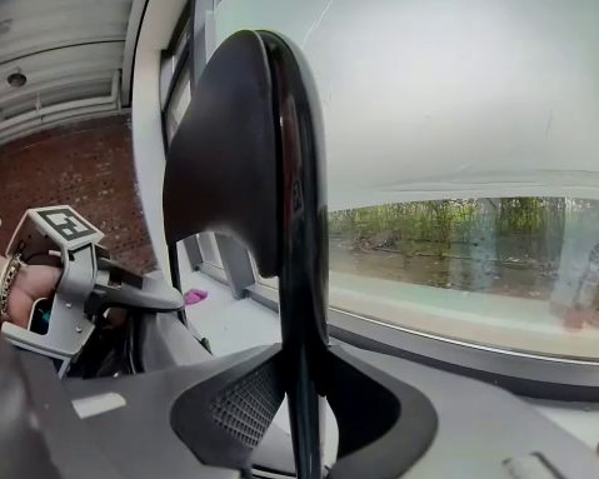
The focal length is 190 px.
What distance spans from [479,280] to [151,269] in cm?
295.2

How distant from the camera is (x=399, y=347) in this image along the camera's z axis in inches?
13.84

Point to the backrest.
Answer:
(225, 176)

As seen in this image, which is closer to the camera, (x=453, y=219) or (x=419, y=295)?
(x=453, y=219)

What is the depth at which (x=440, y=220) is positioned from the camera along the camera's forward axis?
0.323 m

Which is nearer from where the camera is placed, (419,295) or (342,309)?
(419,295)

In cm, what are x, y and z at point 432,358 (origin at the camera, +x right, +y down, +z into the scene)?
(27.2, 24.0, 29.3)

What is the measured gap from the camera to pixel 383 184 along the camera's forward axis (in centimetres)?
38.2

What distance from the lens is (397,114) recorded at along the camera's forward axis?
318mm

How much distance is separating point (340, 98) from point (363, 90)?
5.8 cm

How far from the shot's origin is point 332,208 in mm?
491

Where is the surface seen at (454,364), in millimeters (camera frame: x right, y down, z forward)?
(302, 239, 256)

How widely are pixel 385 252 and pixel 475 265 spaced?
201 millimetres

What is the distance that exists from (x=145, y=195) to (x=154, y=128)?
0.574 metres

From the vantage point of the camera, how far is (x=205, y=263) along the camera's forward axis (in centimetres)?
157.7

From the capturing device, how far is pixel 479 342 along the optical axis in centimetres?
26.7

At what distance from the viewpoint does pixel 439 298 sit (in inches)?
13.85

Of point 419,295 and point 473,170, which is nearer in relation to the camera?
point 473,170
